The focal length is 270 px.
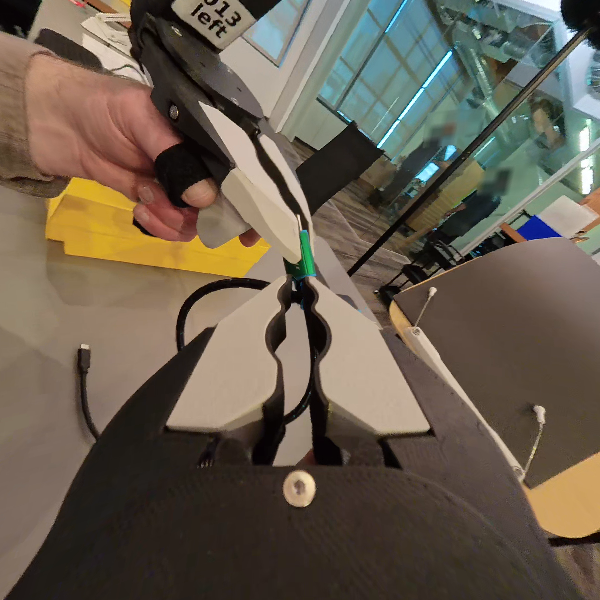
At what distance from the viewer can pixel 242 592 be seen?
0.123 ft

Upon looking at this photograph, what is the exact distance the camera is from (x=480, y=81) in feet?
14.914

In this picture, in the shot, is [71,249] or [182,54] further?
[71,249]

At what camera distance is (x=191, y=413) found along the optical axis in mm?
66

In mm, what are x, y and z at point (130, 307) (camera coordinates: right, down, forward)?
(-225, 11, 356)

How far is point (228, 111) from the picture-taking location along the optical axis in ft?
0.534

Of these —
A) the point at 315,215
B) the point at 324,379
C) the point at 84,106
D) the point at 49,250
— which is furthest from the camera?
the point at 315,215

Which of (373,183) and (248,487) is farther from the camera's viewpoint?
(373,183)

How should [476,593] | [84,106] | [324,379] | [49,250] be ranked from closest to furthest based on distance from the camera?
[476,593] → [324,379] → [84,106] → [49,250]

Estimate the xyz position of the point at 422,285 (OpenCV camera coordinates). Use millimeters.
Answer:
(206, -23, 449)

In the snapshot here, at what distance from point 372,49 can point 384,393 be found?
6.217 metres

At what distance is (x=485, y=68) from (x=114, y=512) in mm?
6437

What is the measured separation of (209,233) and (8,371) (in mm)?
250

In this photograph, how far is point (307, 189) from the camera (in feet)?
4.319

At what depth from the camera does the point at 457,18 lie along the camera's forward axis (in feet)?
13.275

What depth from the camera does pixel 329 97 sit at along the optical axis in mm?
4868

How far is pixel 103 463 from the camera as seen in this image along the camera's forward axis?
56mm

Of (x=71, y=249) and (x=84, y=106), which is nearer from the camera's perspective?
(x=84, y=106)

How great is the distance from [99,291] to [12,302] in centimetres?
7.9

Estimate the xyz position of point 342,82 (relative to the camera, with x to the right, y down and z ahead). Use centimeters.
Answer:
(74.6, -378.5, 475.4)

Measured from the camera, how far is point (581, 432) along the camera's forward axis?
1.070ft

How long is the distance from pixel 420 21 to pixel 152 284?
6.439m

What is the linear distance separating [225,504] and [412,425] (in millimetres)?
44
